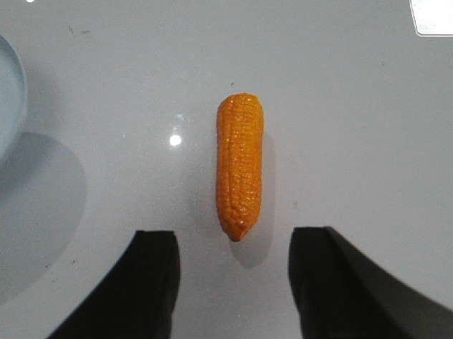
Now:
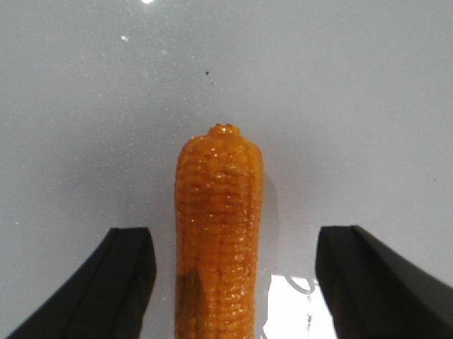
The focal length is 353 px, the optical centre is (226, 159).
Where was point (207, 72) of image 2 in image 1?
[232, 83]
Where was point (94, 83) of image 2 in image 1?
[171, 91]
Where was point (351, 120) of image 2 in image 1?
[313, 102]
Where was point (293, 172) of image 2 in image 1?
[283, 128]
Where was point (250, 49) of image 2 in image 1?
[255, 72]
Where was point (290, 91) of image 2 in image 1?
[278, 90]
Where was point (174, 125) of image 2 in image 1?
[214, 108]
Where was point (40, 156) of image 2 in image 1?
[139, 126]
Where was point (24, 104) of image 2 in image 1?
[133, 102]
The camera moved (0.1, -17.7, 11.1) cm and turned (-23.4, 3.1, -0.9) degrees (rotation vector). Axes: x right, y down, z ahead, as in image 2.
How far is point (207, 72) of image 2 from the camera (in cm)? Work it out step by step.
Same point in image 1: (232, 83)
Lens distortion: small
Without the rotation = (232, 83) rotated by (23.4, -3.1, 0.9) degrees = (215, -93)
Shift in y = -93 - 72 = -165 px
Pixels from centre = -93 - 159 = -252 px
Depth = (focal length × move down - pixels from centre × move ahead) / shift = (353 × (-17.7) - (-252) × 11.1) / (-165) = (-6248.1 - (-2797.2)) / (-165) = -3450.9 / (-165) = 20.9 cm
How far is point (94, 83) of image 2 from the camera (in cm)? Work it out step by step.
Same point in image 1: (171, 91)
Lens distortion: small
Without the rotation = (171, 91) rotated by (23.4, -3.1, 0.9) degrees = (141, -85)
Shift in y = -85 - 83 = -168 px
Pixels from centre = -85 - 159 = -244 px
Depth = (focal length × move down - pixels from centre × move ahead) / shift = (353 × (-17.7) - (-244) × 11.1) / (-168) = (-6248.1 - (-2708.4)) / (-168) = -3539.7 / (-168) = 21.1 cm
